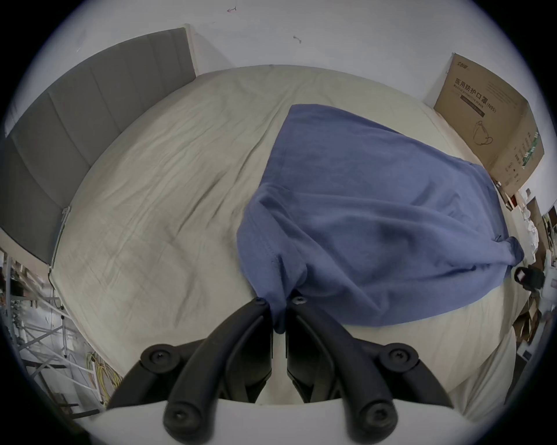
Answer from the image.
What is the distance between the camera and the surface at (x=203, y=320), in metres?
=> 0.116 m
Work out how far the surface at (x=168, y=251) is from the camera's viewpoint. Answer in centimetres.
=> 14.6 cm
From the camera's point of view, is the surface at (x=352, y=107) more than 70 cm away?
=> No
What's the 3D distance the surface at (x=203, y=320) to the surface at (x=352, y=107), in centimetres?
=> 47.2 cm
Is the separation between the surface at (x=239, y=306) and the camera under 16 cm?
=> Yes
